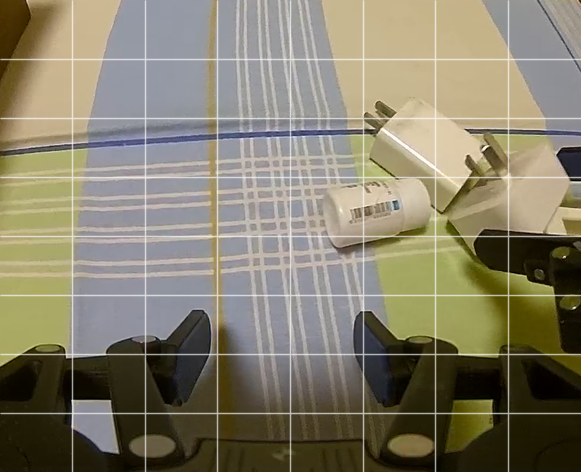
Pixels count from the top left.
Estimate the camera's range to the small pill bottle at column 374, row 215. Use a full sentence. Measured from the camera, the small pill bottle at column 374, row 215 is 0.194 metres away.
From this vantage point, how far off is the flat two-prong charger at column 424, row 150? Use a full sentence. The depth of the flat two-prong charger at column 424, row 150 is 0.211 metres.
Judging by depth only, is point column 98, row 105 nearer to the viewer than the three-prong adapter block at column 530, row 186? no
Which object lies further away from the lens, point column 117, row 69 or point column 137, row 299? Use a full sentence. Seen from the camera, of point column 117, row 69 and point column 137, row 299 the further one is point column 117, row 69.
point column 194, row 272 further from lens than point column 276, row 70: no
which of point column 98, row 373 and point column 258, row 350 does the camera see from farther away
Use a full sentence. As for point column 98, row 373 and point column 258, row 350, the farther away is point column 258, row 350.
